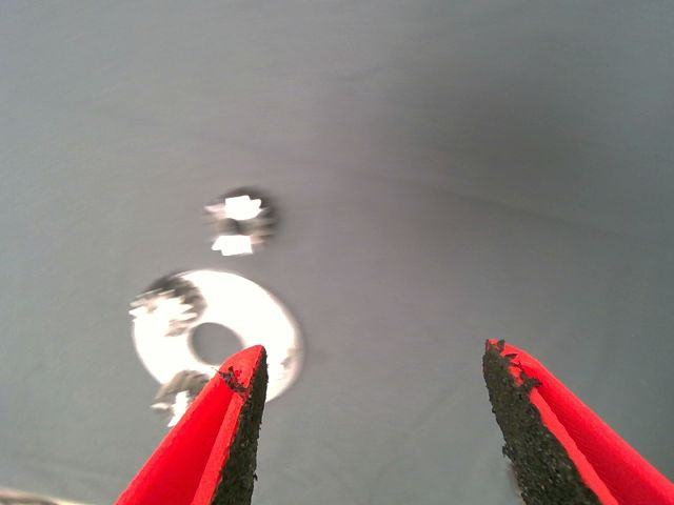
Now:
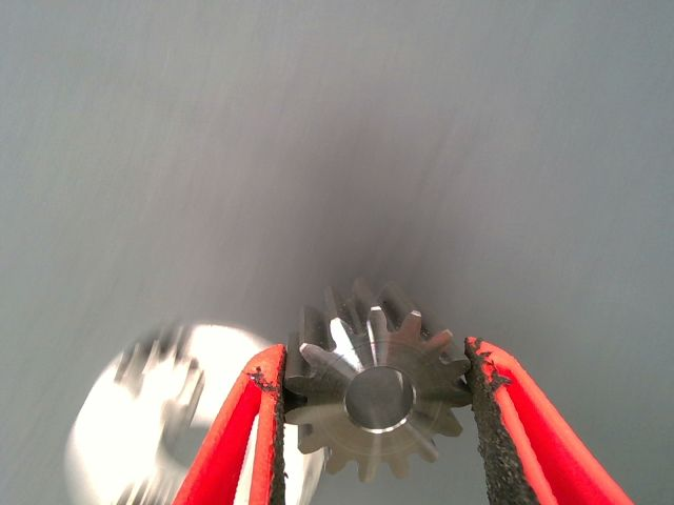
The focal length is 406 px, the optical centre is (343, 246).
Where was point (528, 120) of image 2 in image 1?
[408, 55]
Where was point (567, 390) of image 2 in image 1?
[501, 283]
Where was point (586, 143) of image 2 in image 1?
[473, 62]
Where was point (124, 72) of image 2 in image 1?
[88, 99]
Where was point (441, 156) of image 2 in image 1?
[334, 107]
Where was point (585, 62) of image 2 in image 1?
out of view
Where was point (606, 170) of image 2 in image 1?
[500, 84]
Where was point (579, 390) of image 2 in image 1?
[513, 282]
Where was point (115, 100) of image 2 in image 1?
[89, 121]
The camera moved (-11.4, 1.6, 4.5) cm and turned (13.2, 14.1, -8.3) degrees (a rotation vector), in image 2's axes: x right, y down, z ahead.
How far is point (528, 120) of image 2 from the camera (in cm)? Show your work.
Match in image 1: (408, 55)
Lens distortion: small
Without the rotation = (408, 55) rotated by (-13.2, -14.1, 8.3) degrees = (324, 165)
Disparity in x = 324 - 528 = -204 px
Pixels from centre = 324 - 343 = -19 px
Depth = (focal length * move right - pixels from centre * move ahead) / disparity = (406 * (-11.4) - (-19) * 4.5) / (-204) = (-4628.4 - (-85.5)) / (-204) = -4542.9 / (-204) = 22.3 cm
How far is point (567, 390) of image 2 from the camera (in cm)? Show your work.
Match in image 1: (501, 283)
Lens distortion: small
Without the rotation = (501, 283) rotated by (-13.2, -14.1, 8.3) degrees = (386, 391)
Disparity in x = 386 - 567 = -181 px
Pixels from centre = 386 - 343 = 43 px
Depth = (focal length * move right - pixels from centre * move ahead) / disparity = (406 * (-11.4) - 43 * 4.5) / (-181) = (-4628.4 - 193.5) / (-181) = -4821.9 / (-181) = 26.6 cm
